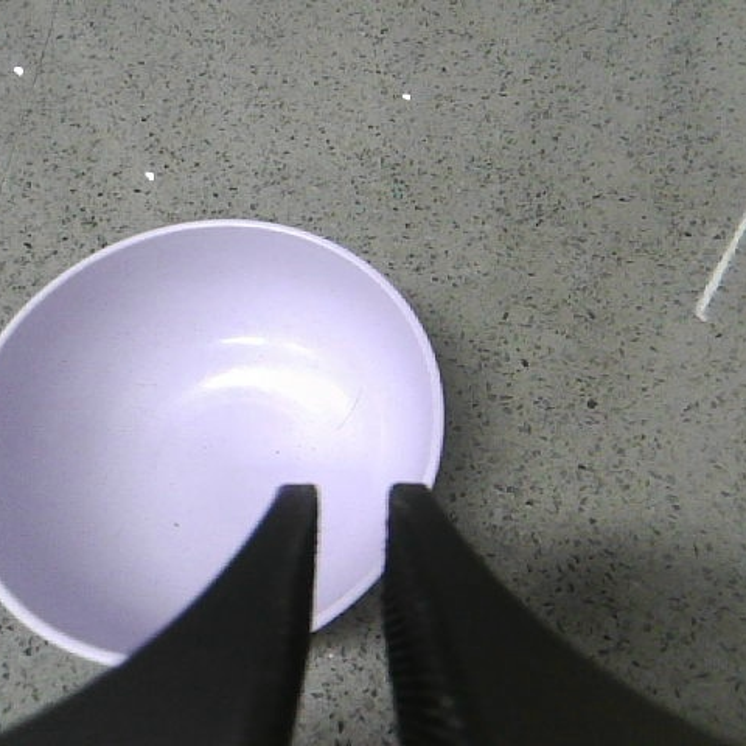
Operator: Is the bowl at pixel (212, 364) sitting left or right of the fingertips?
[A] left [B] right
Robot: [A]
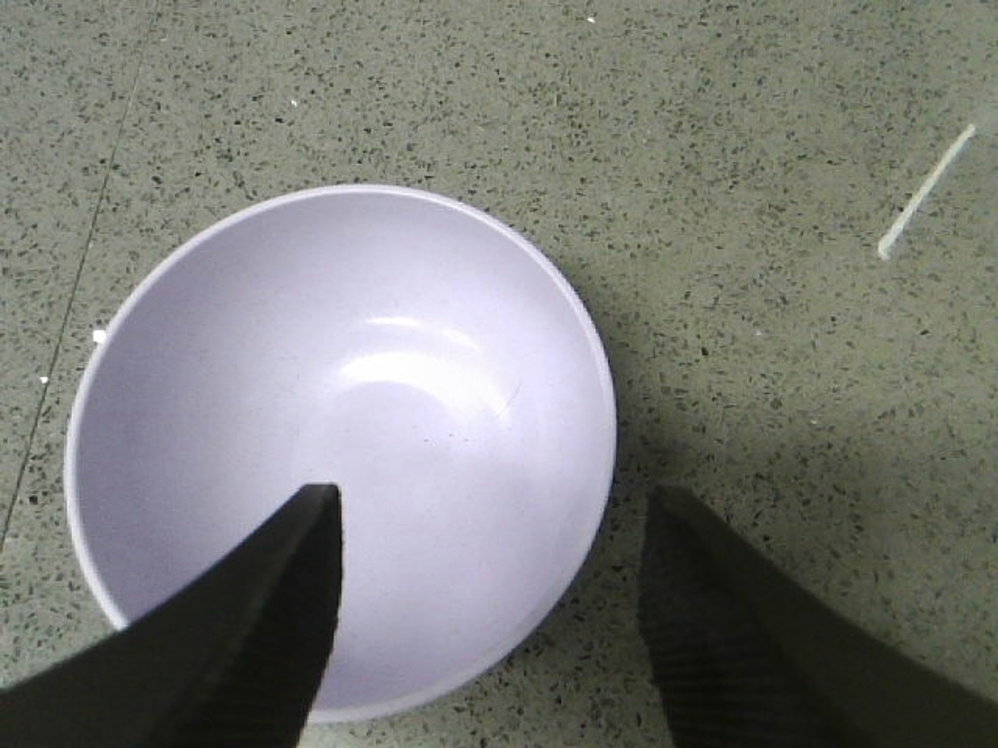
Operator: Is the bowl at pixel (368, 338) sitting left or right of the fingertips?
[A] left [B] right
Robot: [A]
